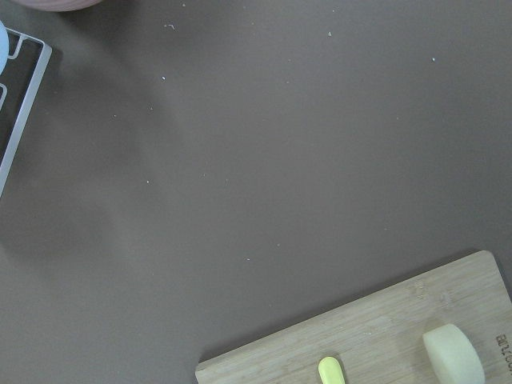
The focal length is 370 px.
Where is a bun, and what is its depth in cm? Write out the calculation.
Pixel: (453, 354)
Edge pixels: (432, 366), (475, 350)
Apparent span = √((475 − 432)² + (366 − 350)²) = 46 px
True span ≈ 4.2 cm
Distance = focal length × true span ÷ apparent span = 370 × 4.2 ÷ 46 = 33.8 cm
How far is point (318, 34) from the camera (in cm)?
39.5
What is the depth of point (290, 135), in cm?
39.5
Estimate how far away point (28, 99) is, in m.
0.39
